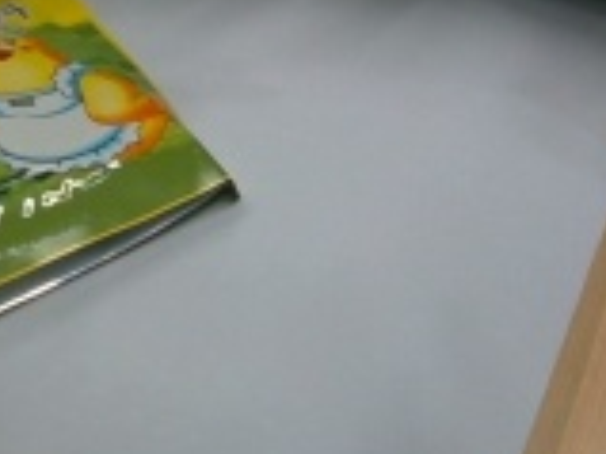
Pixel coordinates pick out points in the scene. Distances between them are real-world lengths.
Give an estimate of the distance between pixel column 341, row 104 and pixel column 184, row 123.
Around 5.6 centimetres.

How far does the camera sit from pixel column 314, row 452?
Around 19.5 centimetres.

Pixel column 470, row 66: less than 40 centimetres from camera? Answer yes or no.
Yes.

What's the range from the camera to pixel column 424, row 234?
Around 25.1 centimetres.

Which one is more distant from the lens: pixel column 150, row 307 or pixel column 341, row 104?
Pixel column 341, row 104.

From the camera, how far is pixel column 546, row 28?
Around 34.8 centimetres.

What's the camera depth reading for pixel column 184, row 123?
Around 27.4 centimetres.

